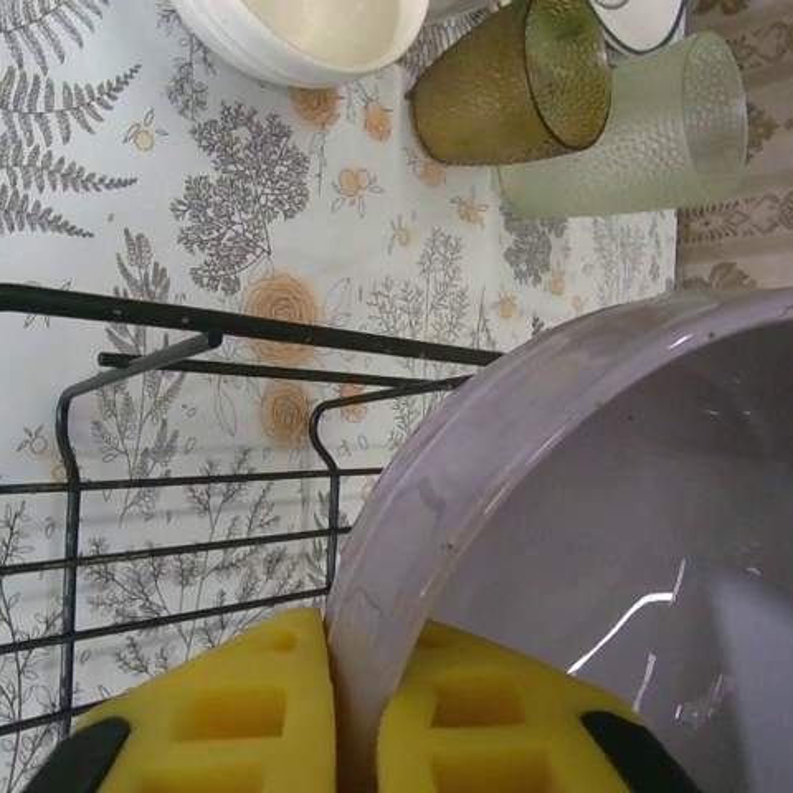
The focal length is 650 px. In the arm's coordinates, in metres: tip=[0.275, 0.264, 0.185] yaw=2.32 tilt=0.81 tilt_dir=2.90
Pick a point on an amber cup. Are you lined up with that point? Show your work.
Amber cup: at (517, 91)
Spot straight below the gripper: (21, 493)
Offset right in the image ~ 0.178 m
Offset up in the image ~ 0.158 m
Image right, in the arm's axes = (cos(yaw), sin(yaw)) = (cos(2.32), sin(2.32)) = (-0.681, 0.732)
Image up, in the arm's axes = (-sin(yaw), cos(yaw)) = (-0.732, -0.681)
Move = offset right * image right + offset up * image up = 0.178 * (-0.681, 0.732) + 0.158 * (-0.732, -0.681) = (-0.237, 0.023) m
Goal = tip + move = (0.275, 0.264) + (-0.237, 0.023) = (0.038, 0.287) m
Length of the move = sqrt((-0.237)**2 + 0.023**2) = 0.238 m
Lined up (within 0.02 m)? 0.238 >= 0.02, so no
